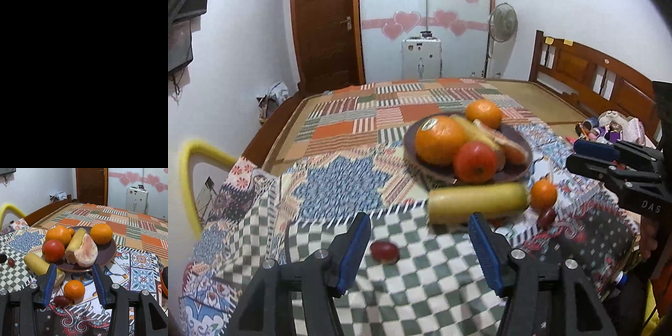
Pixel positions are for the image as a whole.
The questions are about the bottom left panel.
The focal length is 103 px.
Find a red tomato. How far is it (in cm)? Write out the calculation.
Location: (53, 250)
Edge pixels: (42, 250), (65, 252)
Size in pixels = sqrt((65 - 42)^2 + (252 - 250)^2) = 23 px
True size: about 4.9 cm
Depth = focal length * true size / size in pixels = 103 * 4.9 / 23 = 21.9 cm
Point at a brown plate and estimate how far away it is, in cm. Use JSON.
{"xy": [107, 255], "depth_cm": 23.5}
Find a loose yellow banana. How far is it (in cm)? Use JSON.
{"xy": [38, 264], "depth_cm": 20.1}
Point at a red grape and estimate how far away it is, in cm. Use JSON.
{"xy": [62, 301], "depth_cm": 15.0}
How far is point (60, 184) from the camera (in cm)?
208.9
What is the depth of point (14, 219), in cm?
129.3
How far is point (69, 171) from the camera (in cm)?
225.7
